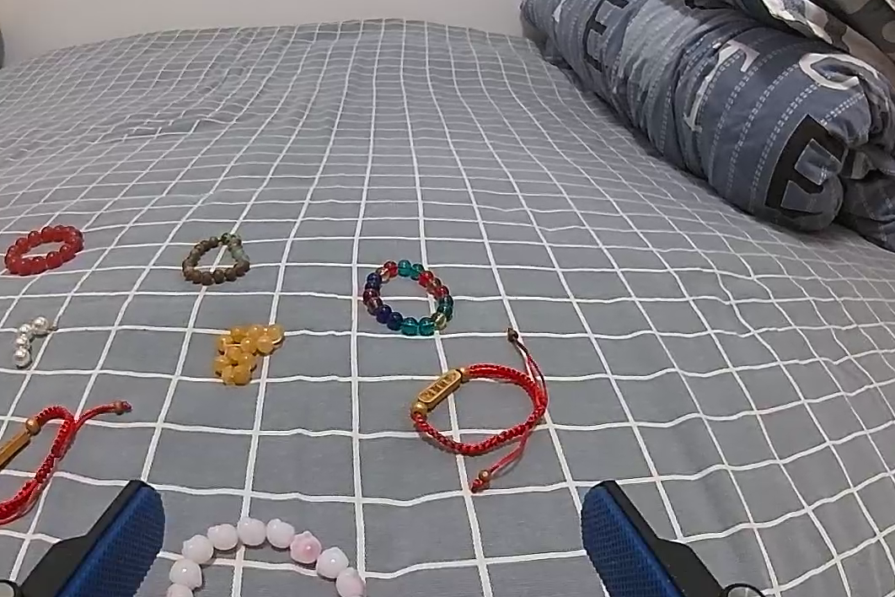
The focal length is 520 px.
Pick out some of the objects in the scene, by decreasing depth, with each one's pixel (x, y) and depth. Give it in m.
red bead bracelet: [17, 262]; 0.352 m
multicolored bead bracelet: [426, 326]; 0.310 m
pearl earring: [39, 326]; 0.289 m
red braided bracelet: [533, 381]; 0.272 m

